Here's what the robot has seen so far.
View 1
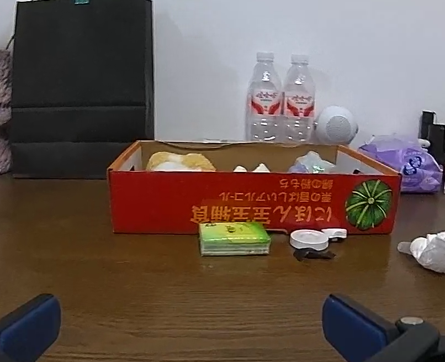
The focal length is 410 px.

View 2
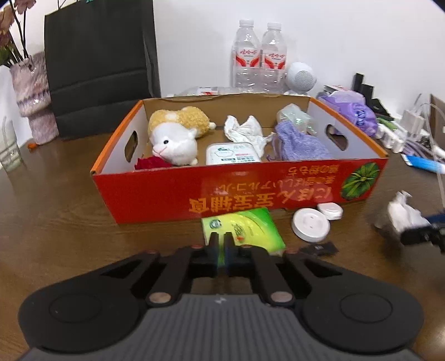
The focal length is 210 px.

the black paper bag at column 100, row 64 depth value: 30.6 cm
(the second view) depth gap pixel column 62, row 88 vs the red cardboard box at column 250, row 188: 12.6 cm
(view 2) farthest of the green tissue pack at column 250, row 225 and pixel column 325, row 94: Pixel column 325, row 94
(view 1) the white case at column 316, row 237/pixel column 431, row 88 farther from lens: Pixel column 431, row 88
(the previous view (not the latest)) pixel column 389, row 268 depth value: 36.8 cm
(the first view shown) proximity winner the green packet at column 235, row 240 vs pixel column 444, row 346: Pixel column 444, row 346
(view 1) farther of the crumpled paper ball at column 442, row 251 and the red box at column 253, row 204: The red box
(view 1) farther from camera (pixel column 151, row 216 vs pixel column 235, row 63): Pixel column 235, row 63
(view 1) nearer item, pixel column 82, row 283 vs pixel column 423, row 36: Pixel column 82, row 283
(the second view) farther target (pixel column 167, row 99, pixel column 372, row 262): Pixel column 167, row 99
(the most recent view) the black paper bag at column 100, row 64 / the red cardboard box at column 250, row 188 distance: 37.9 cm
